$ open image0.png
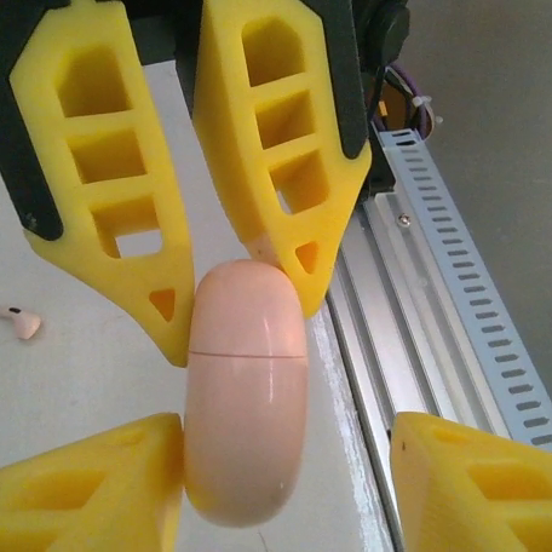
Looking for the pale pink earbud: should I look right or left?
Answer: left
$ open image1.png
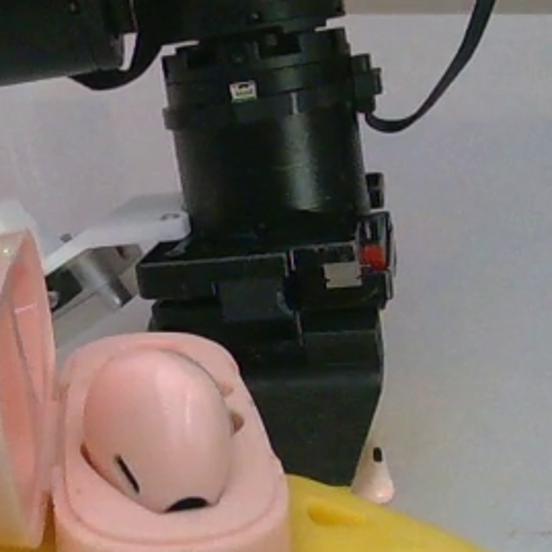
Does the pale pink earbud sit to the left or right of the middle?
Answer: left
